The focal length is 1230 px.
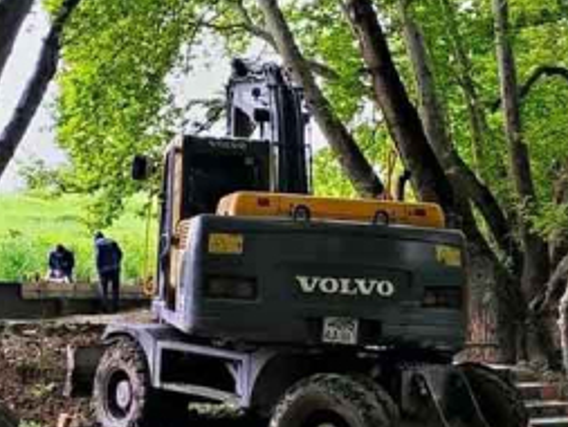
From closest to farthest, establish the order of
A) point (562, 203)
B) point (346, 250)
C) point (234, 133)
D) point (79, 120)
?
point (346, 250) → point (234, 133) → point (562, 203) → point (79, 120)

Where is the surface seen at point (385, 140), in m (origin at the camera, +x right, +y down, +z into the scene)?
(2.02, -1.46, 24.47)

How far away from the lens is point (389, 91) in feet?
56.6

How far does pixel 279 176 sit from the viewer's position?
1230 cm

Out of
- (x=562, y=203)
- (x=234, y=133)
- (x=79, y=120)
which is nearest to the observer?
(x=234, y=133)

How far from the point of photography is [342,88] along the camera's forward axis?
21.6 metres

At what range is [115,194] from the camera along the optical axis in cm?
2344

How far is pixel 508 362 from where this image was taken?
56.5 ft

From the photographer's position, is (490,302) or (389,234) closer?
(389,234)

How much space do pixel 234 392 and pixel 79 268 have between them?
22502mm

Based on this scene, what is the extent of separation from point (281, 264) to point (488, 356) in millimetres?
7588

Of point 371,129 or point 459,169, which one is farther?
point 371,129

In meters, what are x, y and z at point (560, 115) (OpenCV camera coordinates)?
(4.61, -1.63, 20.42)

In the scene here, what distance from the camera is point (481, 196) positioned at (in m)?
18.3

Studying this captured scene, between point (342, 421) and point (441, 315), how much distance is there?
1.56 metres

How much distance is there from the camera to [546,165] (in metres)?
22.7

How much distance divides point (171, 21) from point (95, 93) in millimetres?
1728

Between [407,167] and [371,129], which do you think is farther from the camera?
[371,129]

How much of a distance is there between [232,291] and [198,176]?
1.94 m

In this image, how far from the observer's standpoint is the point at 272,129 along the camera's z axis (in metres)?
12.4

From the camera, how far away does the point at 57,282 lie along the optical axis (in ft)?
85.2

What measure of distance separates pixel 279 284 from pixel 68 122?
12.0 meters

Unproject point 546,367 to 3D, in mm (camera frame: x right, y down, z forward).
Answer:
(3548, 2063, 16806)
